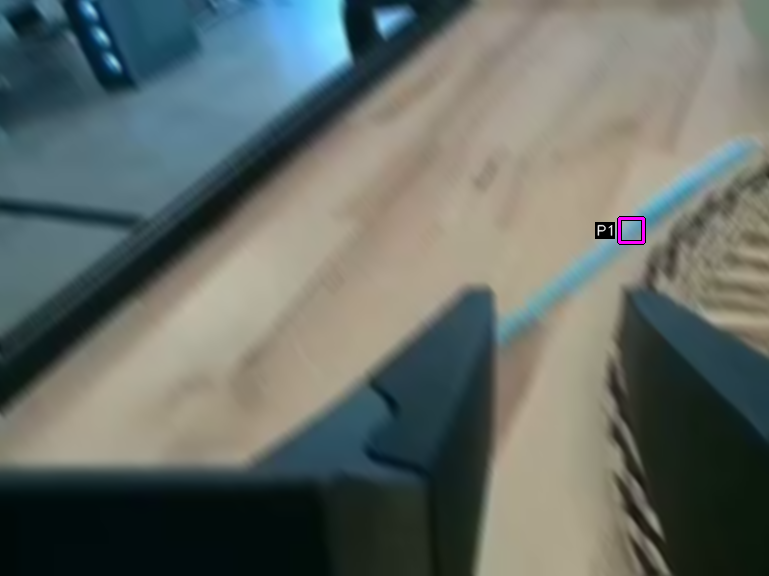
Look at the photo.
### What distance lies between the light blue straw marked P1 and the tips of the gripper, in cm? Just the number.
25.5

